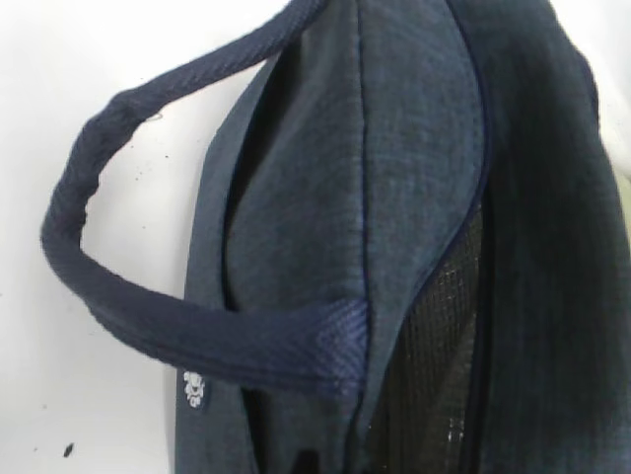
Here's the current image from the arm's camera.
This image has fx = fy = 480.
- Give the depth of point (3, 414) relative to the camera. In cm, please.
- I'd estimate 24.7 cm.
